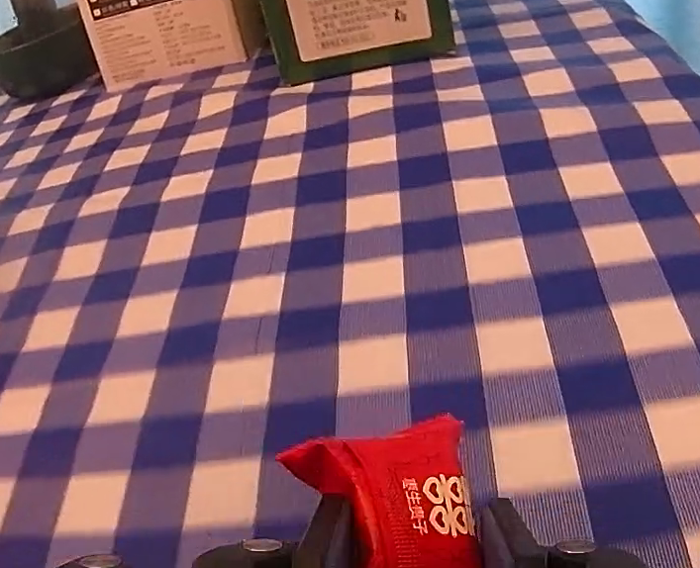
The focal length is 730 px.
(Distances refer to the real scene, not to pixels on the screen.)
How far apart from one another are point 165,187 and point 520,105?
21.8 cm

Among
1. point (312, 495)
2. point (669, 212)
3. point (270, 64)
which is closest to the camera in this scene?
point (312, 495)

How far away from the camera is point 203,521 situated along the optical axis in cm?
25.2

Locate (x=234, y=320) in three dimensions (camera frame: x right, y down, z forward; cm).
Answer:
(-5.3, 1.6, 33.4)

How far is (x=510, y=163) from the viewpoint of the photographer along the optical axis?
38.6 centimetres

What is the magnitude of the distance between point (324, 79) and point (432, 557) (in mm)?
441

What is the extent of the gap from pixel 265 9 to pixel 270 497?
356mm

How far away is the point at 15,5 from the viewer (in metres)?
0.622

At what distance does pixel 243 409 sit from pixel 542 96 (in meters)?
0.268

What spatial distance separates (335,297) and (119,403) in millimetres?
106

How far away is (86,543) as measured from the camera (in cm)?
25.3

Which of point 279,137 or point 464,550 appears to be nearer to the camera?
point 464,550

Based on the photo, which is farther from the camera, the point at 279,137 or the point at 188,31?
the point at 188,31

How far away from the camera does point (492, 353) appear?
0.285 meters

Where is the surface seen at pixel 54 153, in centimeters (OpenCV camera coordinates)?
(-22.8, -10.2, 53.6)

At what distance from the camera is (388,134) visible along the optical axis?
1.409ft

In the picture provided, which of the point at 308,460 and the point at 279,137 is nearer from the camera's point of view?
the point at 308,460

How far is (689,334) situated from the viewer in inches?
10.58

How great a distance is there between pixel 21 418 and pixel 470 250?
0.222 metres

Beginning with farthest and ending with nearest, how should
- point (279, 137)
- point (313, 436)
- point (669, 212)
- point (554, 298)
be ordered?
point (279, 137) > point (669, 212) > point (554, 298) > point (313, 436)

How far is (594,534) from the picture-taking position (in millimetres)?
214

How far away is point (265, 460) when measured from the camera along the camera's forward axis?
0.268 meters

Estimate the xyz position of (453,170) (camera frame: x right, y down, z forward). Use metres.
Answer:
(0.055, -0.061, 0.389)
